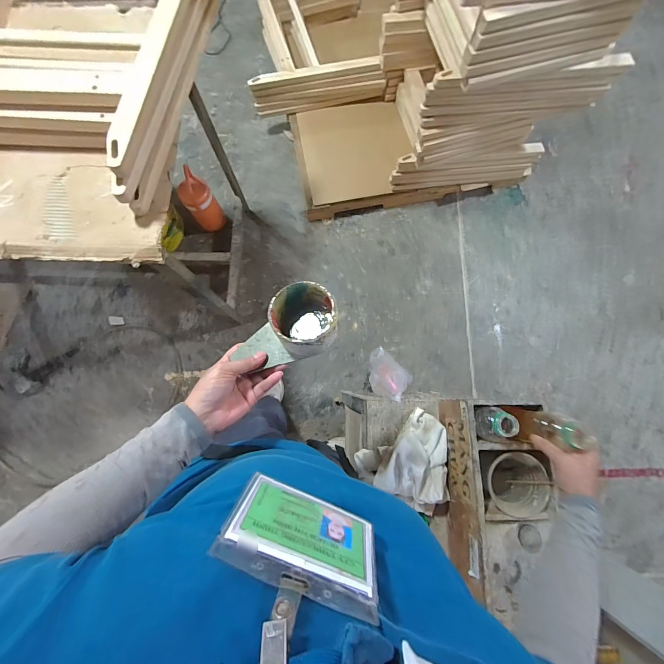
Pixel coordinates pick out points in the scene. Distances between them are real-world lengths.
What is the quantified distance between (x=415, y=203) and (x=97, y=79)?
1.247m

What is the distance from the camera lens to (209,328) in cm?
141.0

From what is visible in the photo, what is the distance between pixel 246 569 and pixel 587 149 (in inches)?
83.59

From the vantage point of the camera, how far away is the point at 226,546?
18.6 centimetres

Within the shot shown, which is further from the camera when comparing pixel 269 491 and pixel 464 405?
pixel 464 405

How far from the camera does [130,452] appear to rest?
32.9cm

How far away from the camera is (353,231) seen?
1.498 m

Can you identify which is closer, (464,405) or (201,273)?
(464,405)

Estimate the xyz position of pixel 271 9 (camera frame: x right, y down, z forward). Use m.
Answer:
(-0.249, -1.336, 1.358)

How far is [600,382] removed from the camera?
133.1cm

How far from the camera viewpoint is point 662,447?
1.281m

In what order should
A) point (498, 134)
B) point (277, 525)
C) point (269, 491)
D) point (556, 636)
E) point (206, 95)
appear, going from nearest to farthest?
point (277, 525), point (269, 491), point (556, 636), point (498, 134), point (206, 95)

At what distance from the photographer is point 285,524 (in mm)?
217

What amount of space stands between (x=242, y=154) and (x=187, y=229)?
0.437 metres

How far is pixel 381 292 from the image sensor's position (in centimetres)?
142.9

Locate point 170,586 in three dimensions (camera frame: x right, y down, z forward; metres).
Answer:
(-0.078, 0.123, 0.159)

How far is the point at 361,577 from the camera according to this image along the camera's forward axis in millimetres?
200

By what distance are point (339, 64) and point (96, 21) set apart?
34.36 inches

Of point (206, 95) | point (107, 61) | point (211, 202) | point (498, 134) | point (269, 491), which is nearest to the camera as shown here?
point (269, 491)

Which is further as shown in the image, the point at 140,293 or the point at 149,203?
the point at 140,293

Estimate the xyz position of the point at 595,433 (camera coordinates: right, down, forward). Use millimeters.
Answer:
(1049, 405, 1308)

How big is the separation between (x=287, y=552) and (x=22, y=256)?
78.1cm

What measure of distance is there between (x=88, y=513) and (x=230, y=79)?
196.9 cm
